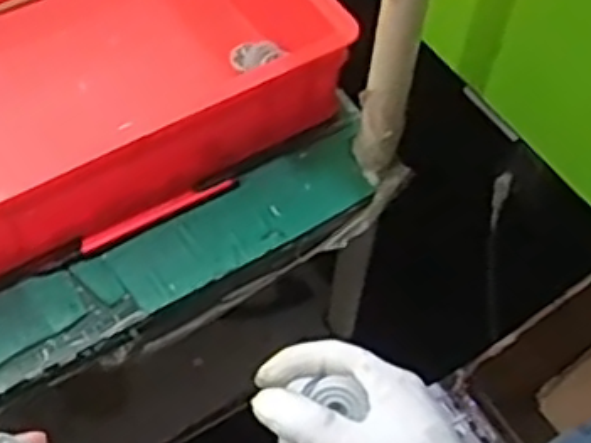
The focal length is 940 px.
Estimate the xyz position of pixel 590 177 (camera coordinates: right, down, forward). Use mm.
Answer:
(192, -30, 650)

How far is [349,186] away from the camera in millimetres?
699

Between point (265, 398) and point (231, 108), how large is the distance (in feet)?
0.849

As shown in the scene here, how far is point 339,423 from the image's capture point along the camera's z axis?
47.4 cm

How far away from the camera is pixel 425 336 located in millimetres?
1265

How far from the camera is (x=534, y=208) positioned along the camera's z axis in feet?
3.557

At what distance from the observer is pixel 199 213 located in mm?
664

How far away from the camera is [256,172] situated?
701 millimetres

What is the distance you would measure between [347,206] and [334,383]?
221 mm

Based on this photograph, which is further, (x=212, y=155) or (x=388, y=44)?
(x=212, y=155)

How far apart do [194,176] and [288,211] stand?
7.3 centimetres

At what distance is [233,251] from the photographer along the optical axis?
0.649 metres

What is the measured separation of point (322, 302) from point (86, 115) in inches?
12.44

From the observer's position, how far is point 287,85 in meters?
0.692

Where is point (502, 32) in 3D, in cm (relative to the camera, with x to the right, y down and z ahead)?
(14.4, -13.4, 68.3)

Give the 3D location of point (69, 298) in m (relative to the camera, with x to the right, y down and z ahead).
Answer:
(-0.154, 0.053, 0.626)

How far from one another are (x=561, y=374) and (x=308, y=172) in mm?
552

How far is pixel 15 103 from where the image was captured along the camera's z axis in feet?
2.411

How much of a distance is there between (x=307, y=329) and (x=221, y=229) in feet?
0.966
